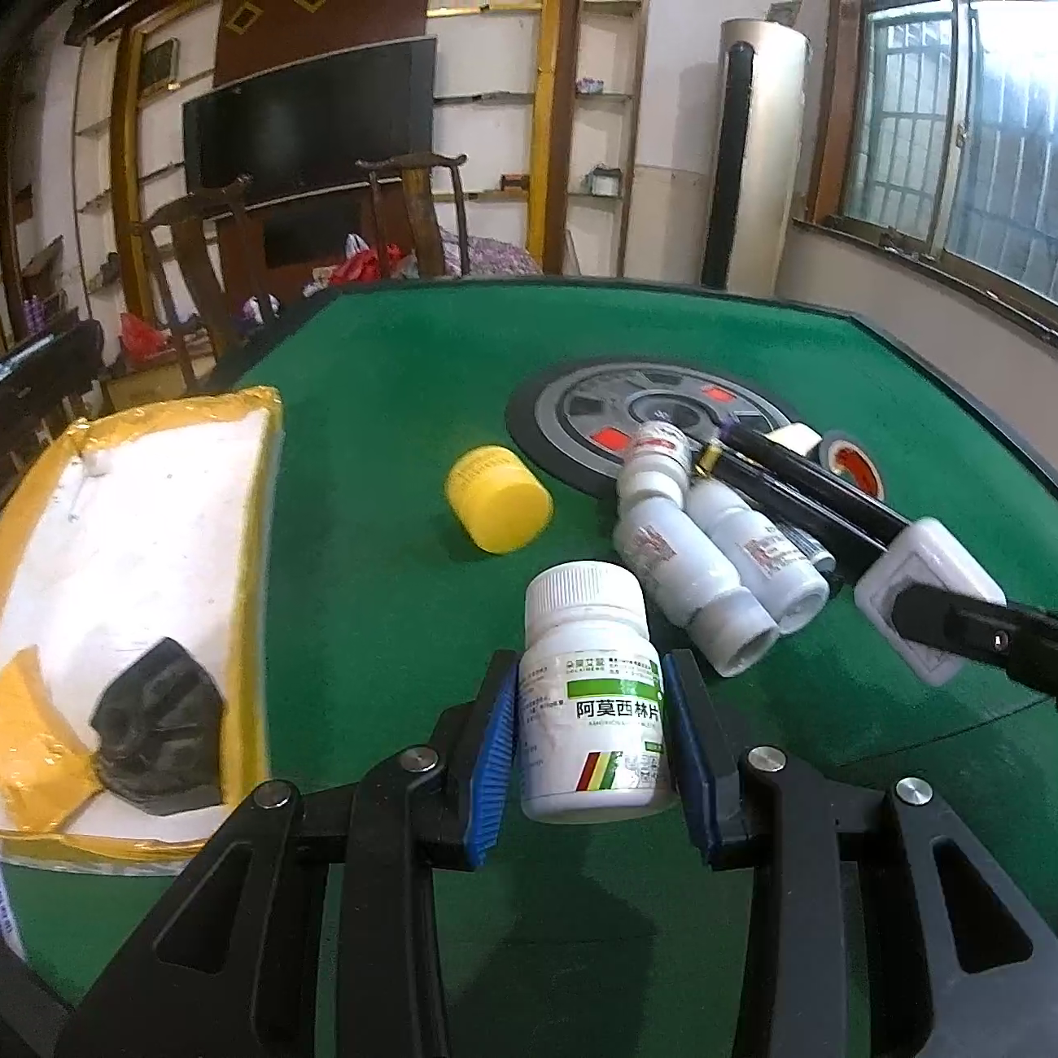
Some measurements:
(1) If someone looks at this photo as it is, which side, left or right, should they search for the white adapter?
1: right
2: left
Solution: 1
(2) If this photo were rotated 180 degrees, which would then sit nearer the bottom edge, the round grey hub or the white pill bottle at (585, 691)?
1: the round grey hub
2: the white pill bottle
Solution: 1
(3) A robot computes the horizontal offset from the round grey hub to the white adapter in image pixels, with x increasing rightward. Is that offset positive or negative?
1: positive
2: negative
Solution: 1
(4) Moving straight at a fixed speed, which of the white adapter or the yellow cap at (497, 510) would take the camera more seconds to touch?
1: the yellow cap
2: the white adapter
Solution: 1
